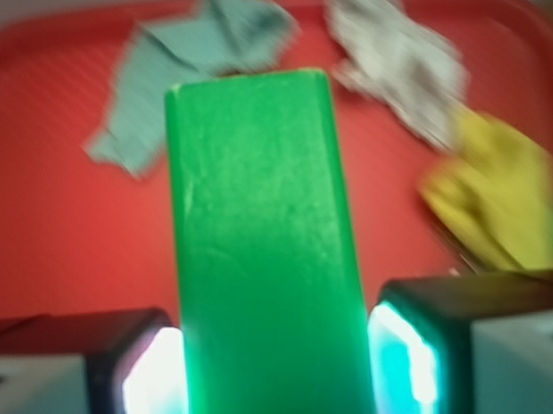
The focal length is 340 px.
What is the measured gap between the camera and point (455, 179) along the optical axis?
18.7 centimetres

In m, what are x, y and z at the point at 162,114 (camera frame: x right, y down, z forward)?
(-0.067, -0.055, 0.199)

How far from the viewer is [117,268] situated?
0.626 ft

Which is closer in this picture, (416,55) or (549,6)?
(416,55)

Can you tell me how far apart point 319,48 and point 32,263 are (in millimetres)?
215

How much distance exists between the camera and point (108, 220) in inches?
7.60

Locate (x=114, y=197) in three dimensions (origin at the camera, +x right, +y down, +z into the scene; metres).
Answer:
(-0.094, -0.005, 0.195)

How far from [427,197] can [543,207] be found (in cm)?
7.1

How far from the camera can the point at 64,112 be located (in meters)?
0.198

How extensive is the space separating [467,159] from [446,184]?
0.036m

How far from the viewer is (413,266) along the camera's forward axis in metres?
0.205

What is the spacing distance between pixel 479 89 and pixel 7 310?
0.324m

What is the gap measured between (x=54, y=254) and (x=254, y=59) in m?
0.162

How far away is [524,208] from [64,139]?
10.68 inches

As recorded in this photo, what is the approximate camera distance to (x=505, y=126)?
20.9cm

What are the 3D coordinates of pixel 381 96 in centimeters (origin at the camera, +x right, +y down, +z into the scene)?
(6.5, -6.8, 20.8)

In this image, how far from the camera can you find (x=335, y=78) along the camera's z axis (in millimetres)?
213

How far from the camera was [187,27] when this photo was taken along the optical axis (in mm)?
197

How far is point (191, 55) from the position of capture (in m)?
0.200
